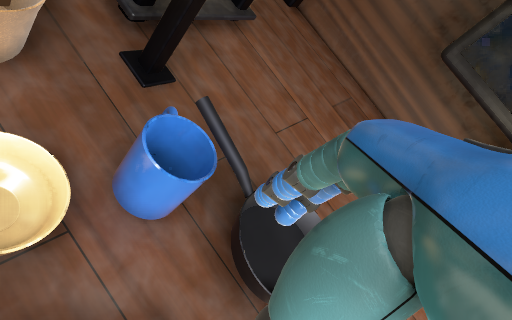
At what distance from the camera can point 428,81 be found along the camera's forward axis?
0.991 meters

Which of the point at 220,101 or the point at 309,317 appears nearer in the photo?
the point at 309,317

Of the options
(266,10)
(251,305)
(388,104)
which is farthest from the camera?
(388,104)

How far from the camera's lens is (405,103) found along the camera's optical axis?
1.042 metres

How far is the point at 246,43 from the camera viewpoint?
0.823m

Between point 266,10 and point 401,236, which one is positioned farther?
point 266,10

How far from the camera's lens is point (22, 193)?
1.177ft

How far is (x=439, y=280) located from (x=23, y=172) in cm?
40.0

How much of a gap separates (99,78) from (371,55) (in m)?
0.802

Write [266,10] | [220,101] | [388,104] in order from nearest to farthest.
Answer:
1. [220,101]
2. [266,10]
3. [388,104]

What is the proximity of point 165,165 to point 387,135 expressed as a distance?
404 millimetres

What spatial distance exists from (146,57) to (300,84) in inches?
16.84

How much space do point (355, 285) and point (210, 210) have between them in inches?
17.07

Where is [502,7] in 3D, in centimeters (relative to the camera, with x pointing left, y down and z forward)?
(-49.8, -30.8, 73.0)

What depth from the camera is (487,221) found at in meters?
0.061

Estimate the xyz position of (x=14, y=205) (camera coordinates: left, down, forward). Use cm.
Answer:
(23.5, 4.4, 35.1)

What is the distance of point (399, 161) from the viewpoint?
0.093 m

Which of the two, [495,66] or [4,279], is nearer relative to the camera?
[4,279]

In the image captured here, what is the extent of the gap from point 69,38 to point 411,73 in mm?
860

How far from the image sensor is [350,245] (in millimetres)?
82

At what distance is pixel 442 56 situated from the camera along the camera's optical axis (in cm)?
81.7

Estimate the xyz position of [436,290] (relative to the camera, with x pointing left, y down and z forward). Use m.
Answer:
(-0.033, 0.024, 0.066)

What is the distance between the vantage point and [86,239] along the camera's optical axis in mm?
382
